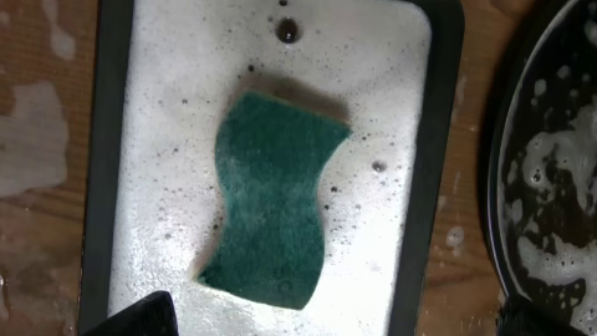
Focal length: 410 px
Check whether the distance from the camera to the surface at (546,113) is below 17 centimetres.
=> No
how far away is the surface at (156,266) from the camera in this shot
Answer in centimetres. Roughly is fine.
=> 25 centimetres
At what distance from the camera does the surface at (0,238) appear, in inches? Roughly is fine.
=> 10 inches
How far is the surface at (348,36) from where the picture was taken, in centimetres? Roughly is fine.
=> 25 centimetres
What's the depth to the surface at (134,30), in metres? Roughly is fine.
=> 0.23 metres
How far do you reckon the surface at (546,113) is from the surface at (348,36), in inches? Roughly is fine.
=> 6 inches
